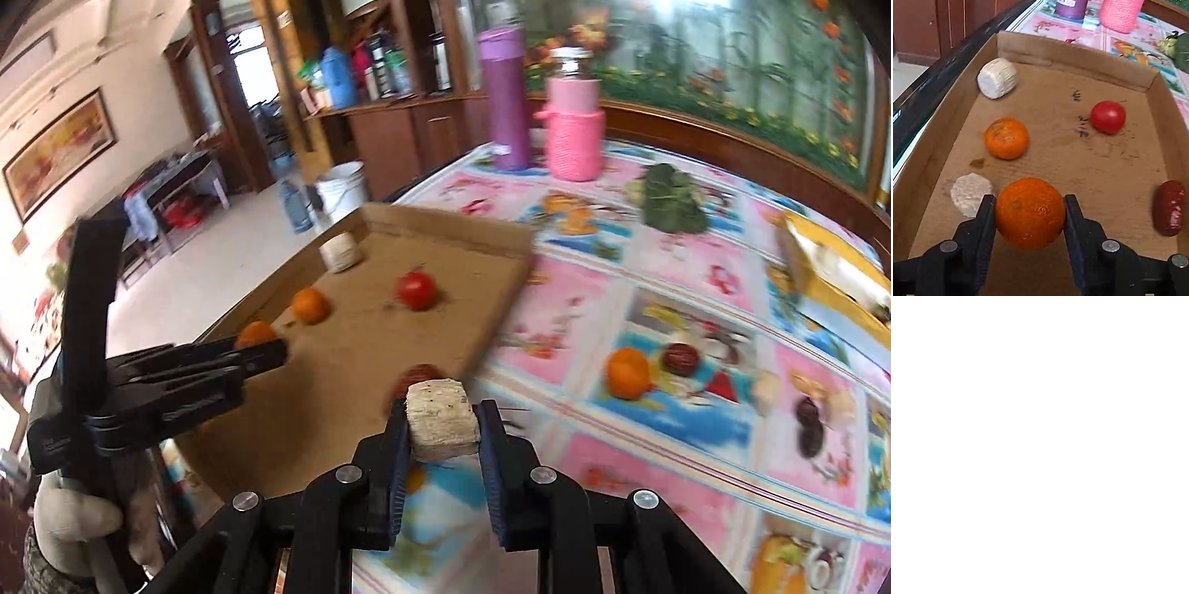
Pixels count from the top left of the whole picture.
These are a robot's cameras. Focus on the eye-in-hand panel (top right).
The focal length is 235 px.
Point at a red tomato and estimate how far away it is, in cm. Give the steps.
Position in the image: (1108, 117)
Edges: (1103, 134), (1111, 101)
Apparent span = √((1111 - 1103)² + (134 - 101)²) = 34 px
True span ≈ 3.1 cm
Distance from the camera = focal length · true span / apparent span = 235 · 3.1 / 34 = 21.4 cm
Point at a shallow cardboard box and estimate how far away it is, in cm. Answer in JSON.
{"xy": [1176, 127], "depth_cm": 20.0}
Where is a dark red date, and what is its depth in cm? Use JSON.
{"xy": [1169, 213], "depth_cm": 14.4}
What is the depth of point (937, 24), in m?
1.260
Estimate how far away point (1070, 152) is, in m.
0.195
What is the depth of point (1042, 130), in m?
0.207
